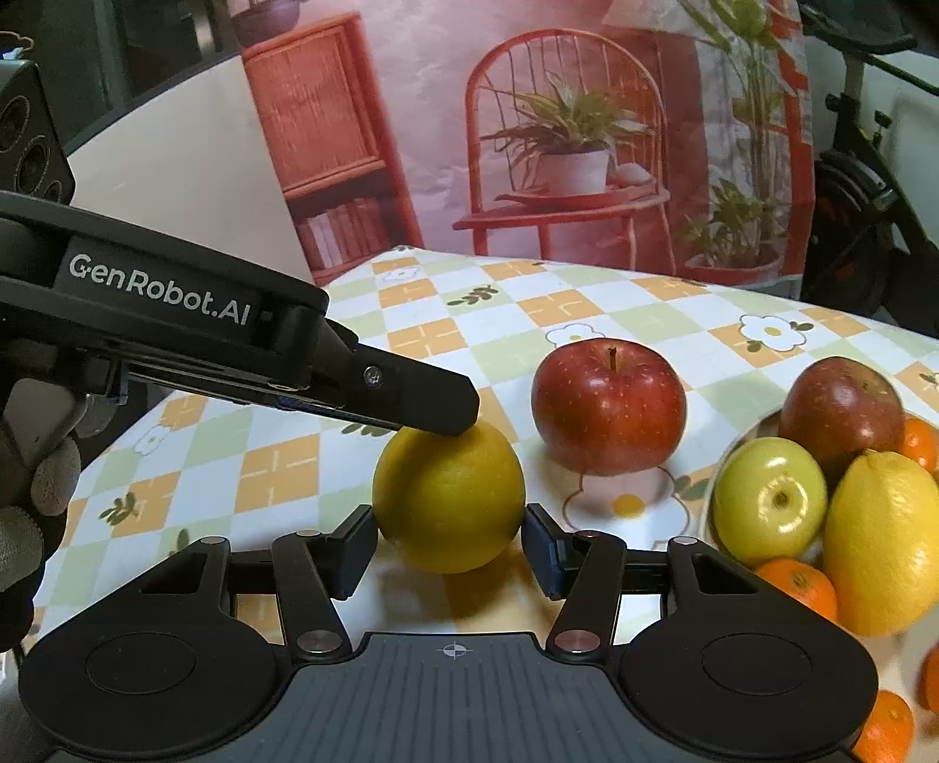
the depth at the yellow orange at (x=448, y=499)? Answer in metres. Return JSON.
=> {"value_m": 0.120}
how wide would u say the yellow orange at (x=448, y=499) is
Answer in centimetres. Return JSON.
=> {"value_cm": 4.7}
